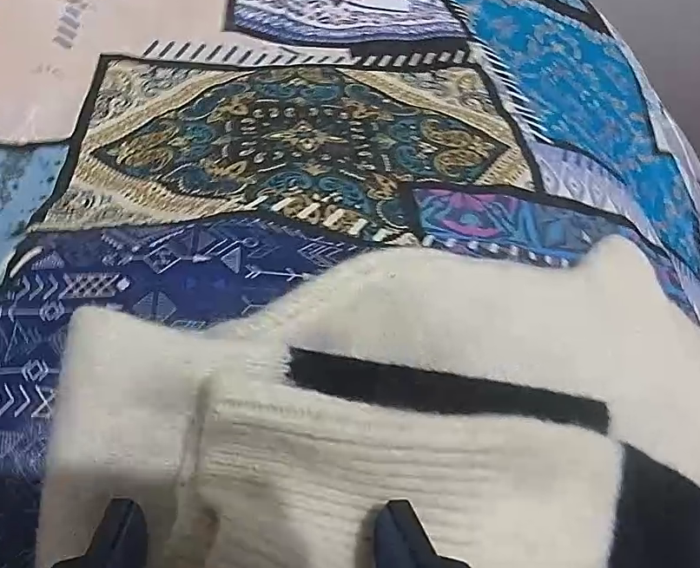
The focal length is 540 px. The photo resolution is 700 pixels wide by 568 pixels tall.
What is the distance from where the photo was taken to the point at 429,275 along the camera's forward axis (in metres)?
0.15

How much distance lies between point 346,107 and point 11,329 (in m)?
0.22

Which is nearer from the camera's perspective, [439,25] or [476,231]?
[476,231]

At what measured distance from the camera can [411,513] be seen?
100 mm

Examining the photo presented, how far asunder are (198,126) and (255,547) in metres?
0.23

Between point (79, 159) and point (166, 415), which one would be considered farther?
point (79, 159)

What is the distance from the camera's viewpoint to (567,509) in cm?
12.4

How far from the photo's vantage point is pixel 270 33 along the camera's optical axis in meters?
0.34

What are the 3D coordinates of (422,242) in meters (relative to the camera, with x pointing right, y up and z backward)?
(0.031, 0.018, -0.225)

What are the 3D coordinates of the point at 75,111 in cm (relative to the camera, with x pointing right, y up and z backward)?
(-14.9, 10.5, -26.5)

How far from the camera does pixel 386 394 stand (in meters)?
0.12

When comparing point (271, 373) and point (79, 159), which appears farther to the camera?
point (79, 159)

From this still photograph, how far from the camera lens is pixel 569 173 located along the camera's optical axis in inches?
10.99

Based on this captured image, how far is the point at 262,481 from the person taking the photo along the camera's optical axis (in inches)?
3.98

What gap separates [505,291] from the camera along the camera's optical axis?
0.17m

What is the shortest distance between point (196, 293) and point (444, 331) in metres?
0.07

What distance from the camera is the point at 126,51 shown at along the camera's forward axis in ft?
0.98

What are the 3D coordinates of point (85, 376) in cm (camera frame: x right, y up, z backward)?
(-5.6, -1.9, -10.3)

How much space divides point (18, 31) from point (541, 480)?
1.179 ft

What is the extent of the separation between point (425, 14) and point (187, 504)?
1.273 feet

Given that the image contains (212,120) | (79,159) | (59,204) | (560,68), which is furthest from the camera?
(560,68)

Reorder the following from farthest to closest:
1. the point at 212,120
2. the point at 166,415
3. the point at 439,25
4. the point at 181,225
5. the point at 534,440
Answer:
the point at 439,25
the point at 212,120
the point at 181,225
the point at 534,440
the point at 166,415

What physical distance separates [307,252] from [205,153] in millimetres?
103
